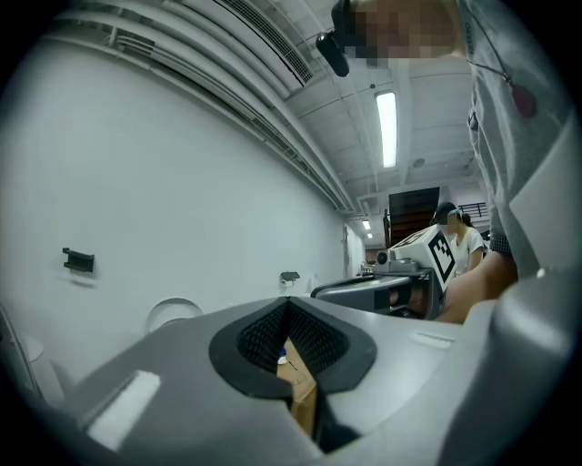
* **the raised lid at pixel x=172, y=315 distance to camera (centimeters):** 48
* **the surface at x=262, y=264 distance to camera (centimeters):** 129
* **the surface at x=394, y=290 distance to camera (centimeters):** 12
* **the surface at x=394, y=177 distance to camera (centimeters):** 224
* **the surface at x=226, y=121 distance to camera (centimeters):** 109
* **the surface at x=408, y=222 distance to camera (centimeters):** 276
